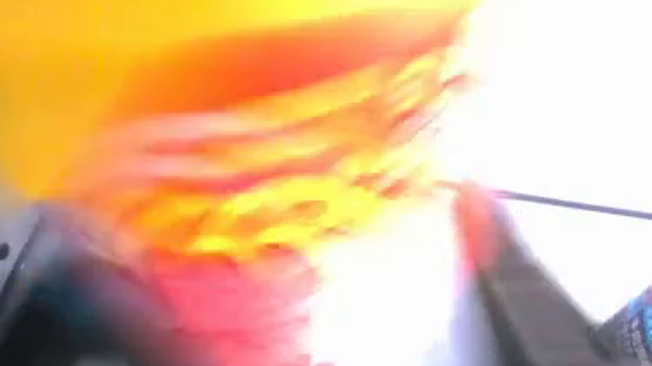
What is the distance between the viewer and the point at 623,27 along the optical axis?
342mm

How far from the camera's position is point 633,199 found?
265 mm

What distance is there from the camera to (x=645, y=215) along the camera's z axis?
261mm

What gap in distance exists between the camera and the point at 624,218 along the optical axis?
25.7 centimetres

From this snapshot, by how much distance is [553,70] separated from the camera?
1.022 feet

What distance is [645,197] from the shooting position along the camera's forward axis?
0.267 meters

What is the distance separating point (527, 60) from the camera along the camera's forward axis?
31.4 cm

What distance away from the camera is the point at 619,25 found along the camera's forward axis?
34.3cm

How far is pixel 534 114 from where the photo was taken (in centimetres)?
29.0
